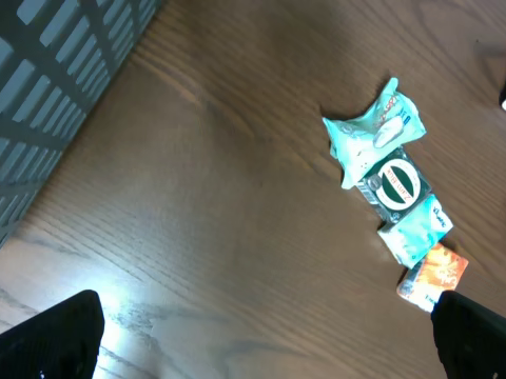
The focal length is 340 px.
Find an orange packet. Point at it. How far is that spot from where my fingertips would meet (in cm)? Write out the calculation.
Where the fingertips would meet: pixel (261, 311), depth ≈ 9.5 cm
Orange packet: pixel (434, 275), depth ≈ 38.2 cm
Ahead = object depth - fingertip depth = 38.2 - 9.5 = 28.7 cm
Right of the fingertips ≈ 19.1 cm
Down from the fingertips ≈ 6.2 cm
Distance = √(ahead² + right² + down²) = √(28.7² + 19.1² + 6.2²) = 35.0 cm
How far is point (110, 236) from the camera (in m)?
0.328
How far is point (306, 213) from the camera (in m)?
0.376
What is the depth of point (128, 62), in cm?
33.2
